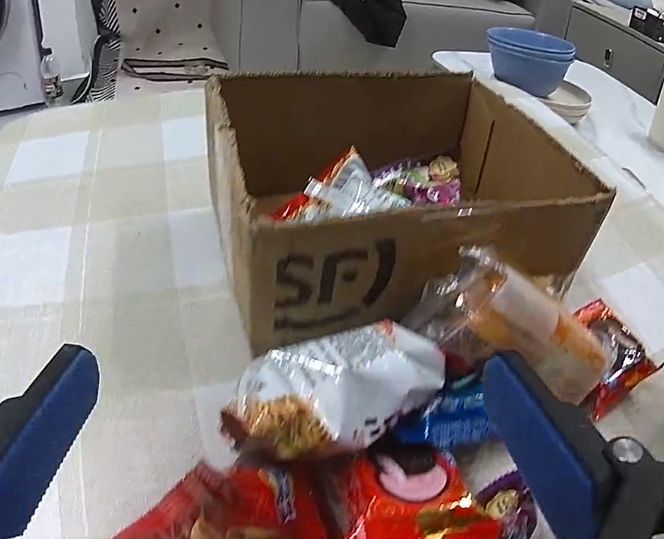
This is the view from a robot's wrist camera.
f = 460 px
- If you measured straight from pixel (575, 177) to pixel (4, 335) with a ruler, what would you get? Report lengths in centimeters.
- Around 45.2 cm.
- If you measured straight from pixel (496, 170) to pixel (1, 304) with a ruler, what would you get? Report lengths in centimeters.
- Around 44.6 cm.
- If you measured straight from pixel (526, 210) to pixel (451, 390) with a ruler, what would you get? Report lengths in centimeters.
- Around 11.4 cm.
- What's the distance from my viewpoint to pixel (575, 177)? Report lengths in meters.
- 0.308 m, roughly.
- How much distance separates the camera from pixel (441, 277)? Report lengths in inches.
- Approximately 10.9 in.
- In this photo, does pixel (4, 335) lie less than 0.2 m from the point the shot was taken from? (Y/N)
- N.
